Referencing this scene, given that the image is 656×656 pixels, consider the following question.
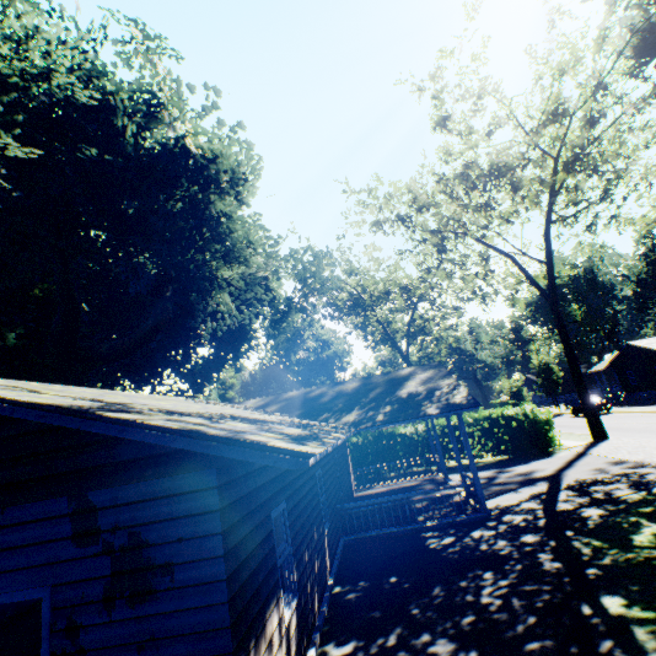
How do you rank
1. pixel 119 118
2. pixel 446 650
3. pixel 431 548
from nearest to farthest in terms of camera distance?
pixel 446 650 → pixel 431 548 → pixel 119 118

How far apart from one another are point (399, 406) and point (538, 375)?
4640 cm

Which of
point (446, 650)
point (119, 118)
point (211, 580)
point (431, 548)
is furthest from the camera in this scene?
point (119, 118)

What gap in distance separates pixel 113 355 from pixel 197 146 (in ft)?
38.9

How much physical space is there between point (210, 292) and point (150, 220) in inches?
162

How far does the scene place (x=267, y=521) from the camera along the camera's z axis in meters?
6.39

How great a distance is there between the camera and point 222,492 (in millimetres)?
4923

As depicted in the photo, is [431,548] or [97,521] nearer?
[97,521]

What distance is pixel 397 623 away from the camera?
800 centimetres

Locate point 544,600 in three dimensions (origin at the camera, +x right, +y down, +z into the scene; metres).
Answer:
(4.10, 5.11, 7.79)

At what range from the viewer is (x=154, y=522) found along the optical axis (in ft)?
15.7

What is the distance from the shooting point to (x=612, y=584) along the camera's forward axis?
7878 millimetres

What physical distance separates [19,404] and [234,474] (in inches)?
105

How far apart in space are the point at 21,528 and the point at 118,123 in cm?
1638

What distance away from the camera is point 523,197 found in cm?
2397

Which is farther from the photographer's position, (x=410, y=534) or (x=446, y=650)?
(x=410, y=534)

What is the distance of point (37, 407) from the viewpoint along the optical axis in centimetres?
462

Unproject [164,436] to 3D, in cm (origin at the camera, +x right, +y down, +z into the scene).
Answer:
(-183, 119, 446)

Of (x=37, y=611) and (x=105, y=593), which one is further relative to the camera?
(x=37, y=611)

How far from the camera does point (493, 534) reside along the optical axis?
11841mm

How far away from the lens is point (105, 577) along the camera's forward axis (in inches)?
186

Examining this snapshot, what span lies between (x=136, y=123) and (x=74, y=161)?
3.70m

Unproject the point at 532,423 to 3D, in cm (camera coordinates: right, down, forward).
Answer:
(1247, 570, 2440)
